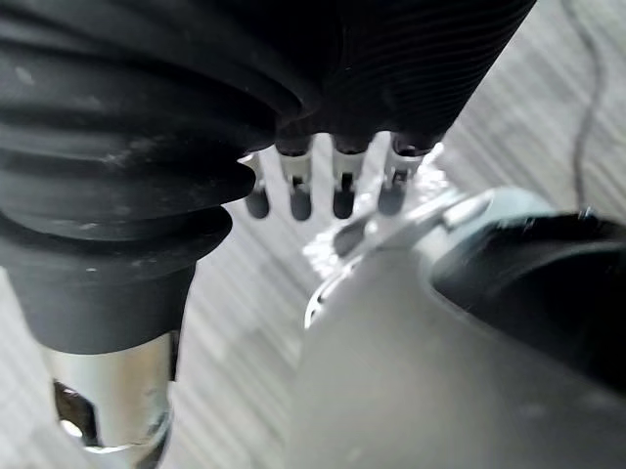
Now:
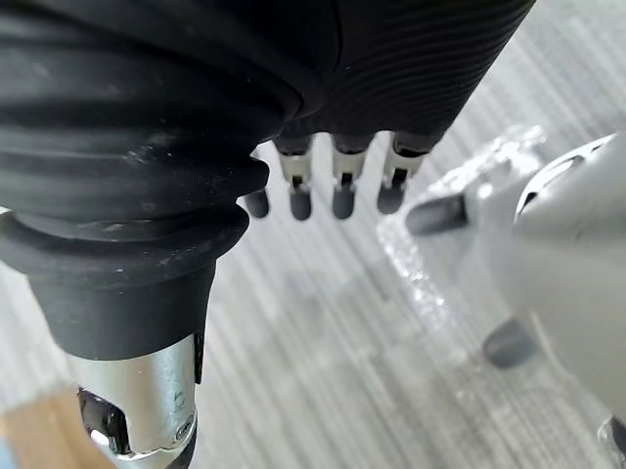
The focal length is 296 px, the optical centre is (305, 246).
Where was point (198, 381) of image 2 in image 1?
on the gripper
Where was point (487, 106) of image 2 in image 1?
hidden
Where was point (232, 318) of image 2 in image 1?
[217, 344]
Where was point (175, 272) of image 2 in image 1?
on the gripper
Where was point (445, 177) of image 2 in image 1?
hidden
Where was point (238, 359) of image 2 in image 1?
[230, 381]
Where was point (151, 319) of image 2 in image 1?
on the gripper
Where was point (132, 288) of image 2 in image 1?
on the gripper
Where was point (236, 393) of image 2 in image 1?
[234, 412]
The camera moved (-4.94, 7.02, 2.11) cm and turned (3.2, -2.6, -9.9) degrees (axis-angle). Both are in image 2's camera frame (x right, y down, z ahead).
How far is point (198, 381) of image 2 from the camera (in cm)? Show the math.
Same point in image 1: it moves with the camera, so can't triangulate
Depth by eye ≈ 9.2 cm
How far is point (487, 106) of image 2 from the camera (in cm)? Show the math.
Same point in image 1: hidden, so can't triangulate
Depth by eye ≈ 52.3 cm
